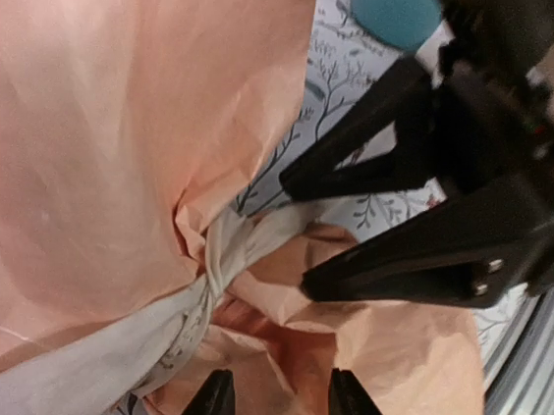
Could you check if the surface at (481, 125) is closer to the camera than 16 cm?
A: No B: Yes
B
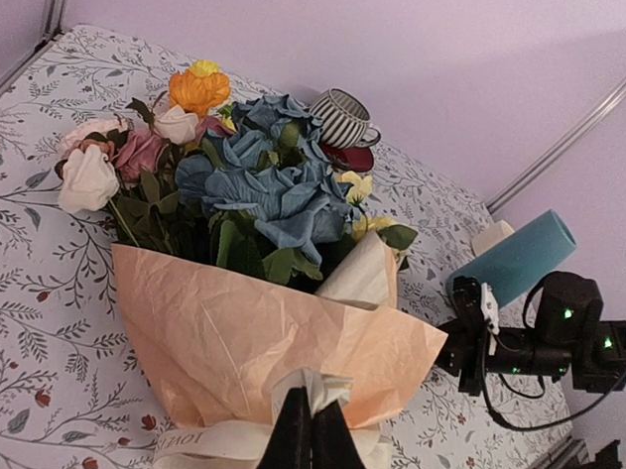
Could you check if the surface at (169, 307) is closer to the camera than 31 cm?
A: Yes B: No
A
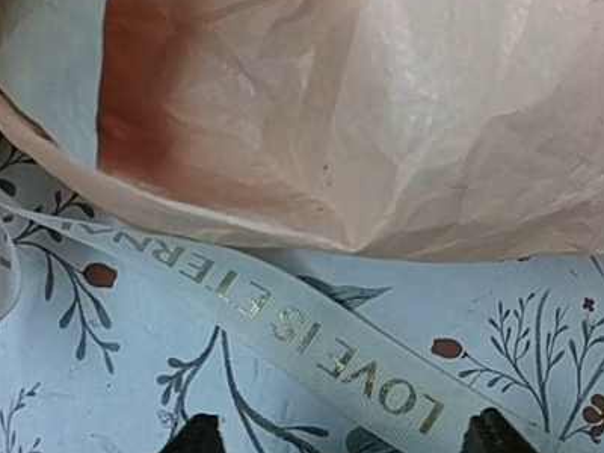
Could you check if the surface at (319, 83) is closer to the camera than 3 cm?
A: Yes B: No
B
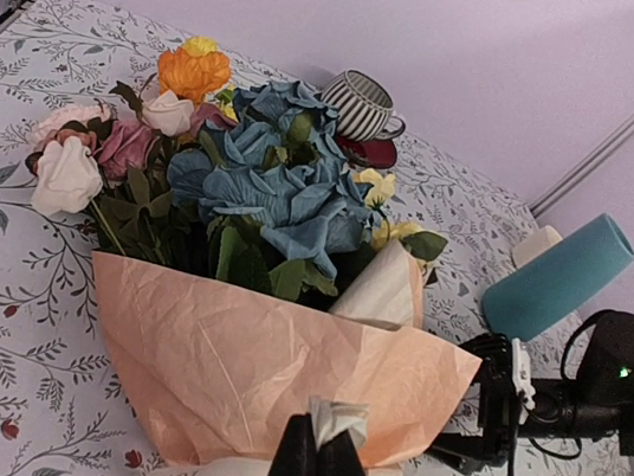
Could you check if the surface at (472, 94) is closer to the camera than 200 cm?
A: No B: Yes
B
